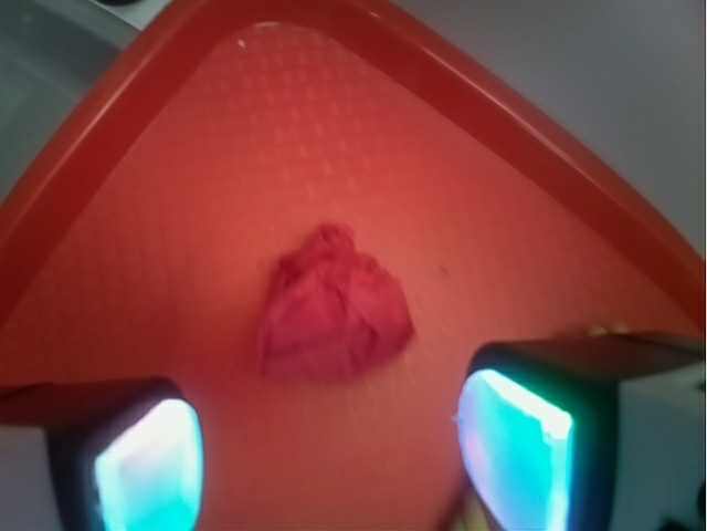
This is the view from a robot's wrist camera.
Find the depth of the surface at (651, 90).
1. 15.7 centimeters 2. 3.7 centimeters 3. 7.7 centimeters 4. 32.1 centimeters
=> 1.
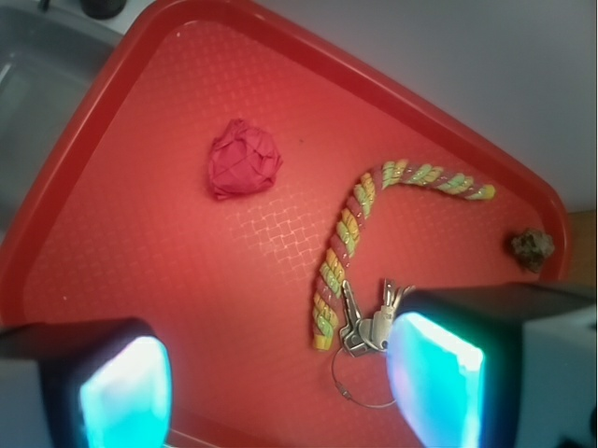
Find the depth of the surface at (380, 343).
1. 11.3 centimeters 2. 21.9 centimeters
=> 2.
